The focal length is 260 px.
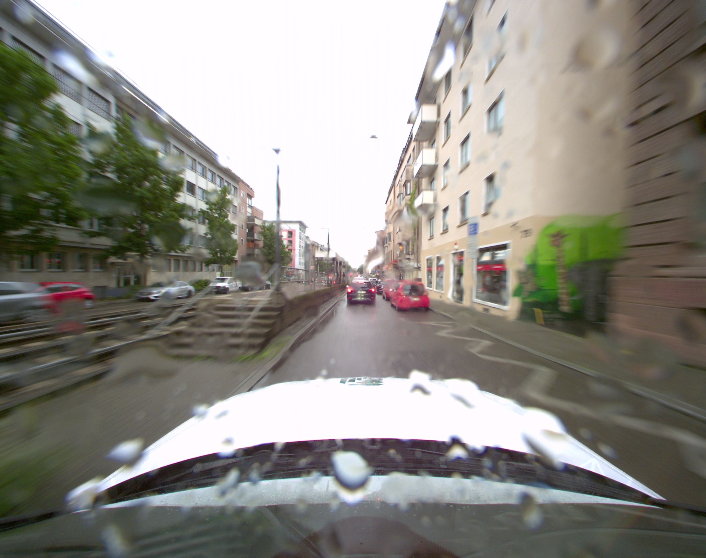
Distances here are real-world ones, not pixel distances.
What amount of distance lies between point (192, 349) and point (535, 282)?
31.9 feet

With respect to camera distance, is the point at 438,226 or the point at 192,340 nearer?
the point at 192,340

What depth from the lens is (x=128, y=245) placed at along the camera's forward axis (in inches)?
698

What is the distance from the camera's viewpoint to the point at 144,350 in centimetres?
591

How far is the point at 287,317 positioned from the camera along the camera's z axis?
7.51 metres

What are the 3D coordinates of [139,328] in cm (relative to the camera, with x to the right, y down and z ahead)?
(-644, 150, 778)

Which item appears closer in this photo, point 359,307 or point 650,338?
point 650,338

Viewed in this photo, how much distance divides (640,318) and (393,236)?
4008cm

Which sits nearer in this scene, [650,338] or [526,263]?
[650,338]

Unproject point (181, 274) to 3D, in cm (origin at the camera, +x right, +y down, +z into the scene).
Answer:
(-2105, -35, 3157)

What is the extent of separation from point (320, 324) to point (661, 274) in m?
8.22

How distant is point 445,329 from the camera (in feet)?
27.1

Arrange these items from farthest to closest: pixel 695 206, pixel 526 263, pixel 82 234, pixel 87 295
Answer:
1. pixel 82 234
2. pixel 87 295
3. pixel 526 263
4. pixel 695 206

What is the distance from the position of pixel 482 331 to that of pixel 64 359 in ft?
32.6

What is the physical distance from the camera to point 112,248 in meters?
18.9

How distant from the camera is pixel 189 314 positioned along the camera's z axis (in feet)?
38.2

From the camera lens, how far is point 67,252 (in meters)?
19.2

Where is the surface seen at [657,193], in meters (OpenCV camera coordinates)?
(5.58, -1.54, 4.92)

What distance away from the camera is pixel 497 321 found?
30.0ft

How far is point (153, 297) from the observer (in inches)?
719

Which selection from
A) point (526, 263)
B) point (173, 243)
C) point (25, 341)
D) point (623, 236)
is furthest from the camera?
point (173, 243)

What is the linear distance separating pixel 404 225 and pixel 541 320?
22.6 m

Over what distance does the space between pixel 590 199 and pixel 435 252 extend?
1110 cm
